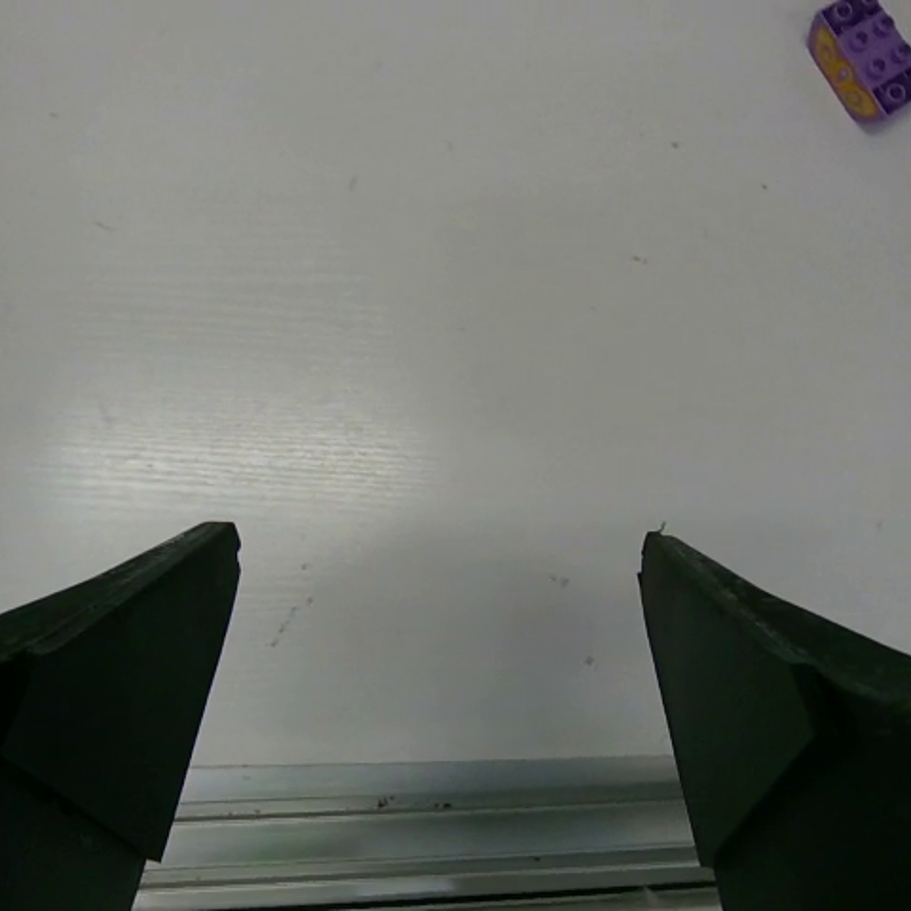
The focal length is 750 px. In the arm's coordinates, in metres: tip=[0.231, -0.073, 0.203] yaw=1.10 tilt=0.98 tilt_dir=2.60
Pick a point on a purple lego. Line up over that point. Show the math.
Purple lego: at (868, 61)
Where the gripper would land: (404, 539)
Offset right in the picture ≈ 0.222 m
Offset up in the picture ≈ 0.235 m
Picture right, in the arm's axes = (cos(yaw), sin(yaw)) = (cos(1.10), sin(1.10)) = (0.454, 0.891)
Picture up, in the arm's axes = (-sin(yaw), cos(yaw)) = (-0.891, 0.454)
Move = offset right * picture right + offset up * picture up = 0.222 * (0.454, 0.891) + 0.235 * (-0.891, 0.454) = (-0.109, 0.304) m
Target = tip + move = (0.231, -0.073) + (-0.109, 0.304) = (0.122, 0.231) m
Length of the move = sqrt((-0.109)^2 + 0.304^2) = 0.323 m
Lined up before the move (within 0.02 m)? 0.323 >= 0.02, so no
